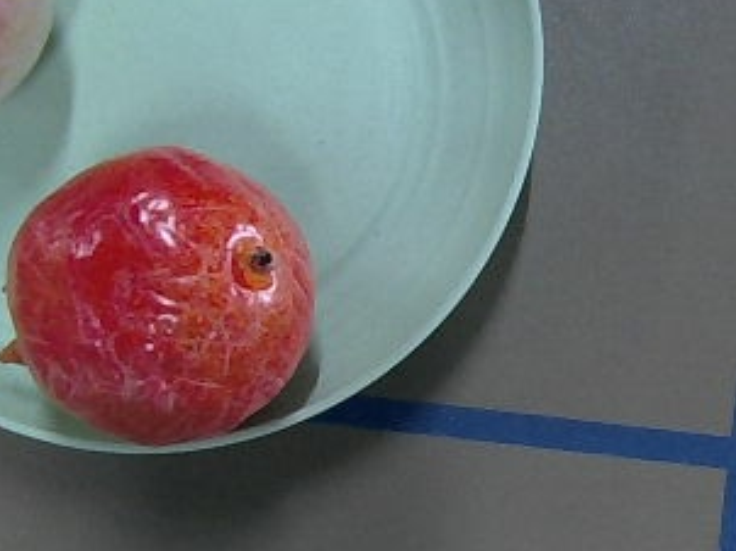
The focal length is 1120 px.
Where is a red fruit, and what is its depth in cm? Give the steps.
Pixel: (159, 296)
Opposite edges: (21, 226), (298, 365)
Size in pixels = sqrt((298 - 21)^2 + (365 - 226)^2) = 310 px
Actual size: about 7.8 cm
Distance from the camera = focal length * actual size / size in pixels = 1120 * 7.8 / 310 = 28.2 cm
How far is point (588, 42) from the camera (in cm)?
36.1
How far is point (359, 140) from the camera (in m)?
0.355
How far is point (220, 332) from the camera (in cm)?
28.6
